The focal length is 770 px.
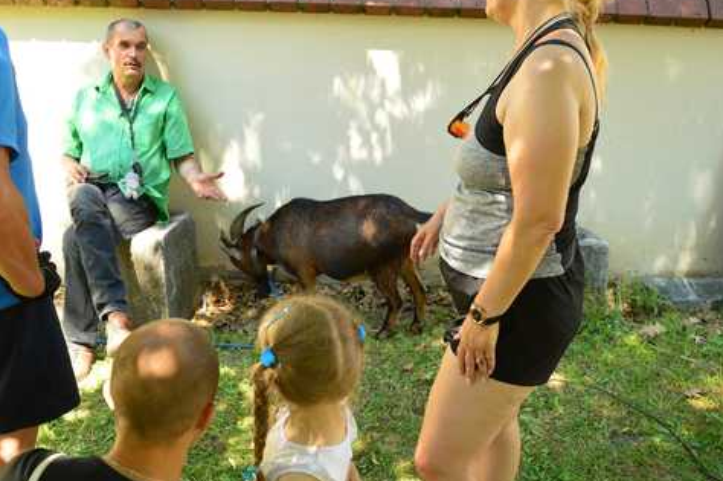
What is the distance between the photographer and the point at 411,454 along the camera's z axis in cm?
356

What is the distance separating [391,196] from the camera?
4.86m

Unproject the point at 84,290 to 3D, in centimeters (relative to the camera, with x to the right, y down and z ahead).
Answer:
(-161, 29, 439)

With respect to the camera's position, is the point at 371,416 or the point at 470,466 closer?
the point at 470,466

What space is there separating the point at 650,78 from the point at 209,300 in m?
3.18

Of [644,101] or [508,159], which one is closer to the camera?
[508,159]

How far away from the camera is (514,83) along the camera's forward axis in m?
1.86

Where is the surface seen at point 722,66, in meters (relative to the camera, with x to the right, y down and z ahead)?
(2.25, -1.09, 4.97)

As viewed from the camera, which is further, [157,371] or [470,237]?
[470,237]

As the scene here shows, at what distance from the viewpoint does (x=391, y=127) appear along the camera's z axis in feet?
16.7

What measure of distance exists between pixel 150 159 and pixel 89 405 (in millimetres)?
1515

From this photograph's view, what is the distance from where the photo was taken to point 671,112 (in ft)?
16.6

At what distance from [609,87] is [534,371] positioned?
335 cm

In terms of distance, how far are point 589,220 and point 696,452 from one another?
6.61 feet

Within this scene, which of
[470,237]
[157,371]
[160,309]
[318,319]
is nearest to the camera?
[157,371]

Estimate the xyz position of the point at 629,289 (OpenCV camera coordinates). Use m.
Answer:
(1.76, 0.32, 5.19)

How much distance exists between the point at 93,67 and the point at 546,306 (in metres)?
3.80

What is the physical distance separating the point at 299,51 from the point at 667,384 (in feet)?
9.55

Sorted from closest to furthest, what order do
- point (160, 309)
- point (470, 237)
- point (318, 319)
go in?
1. point (318, 319)
2. point (470, 237)
3. point (160, 309)

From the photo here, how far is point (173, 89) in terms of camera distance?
4713 mm

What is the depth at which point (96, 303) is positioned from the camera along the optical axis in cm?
429

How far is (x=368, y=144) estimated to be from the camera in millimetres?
5129

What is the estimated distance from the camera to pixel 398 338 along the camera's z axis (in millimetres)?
4751
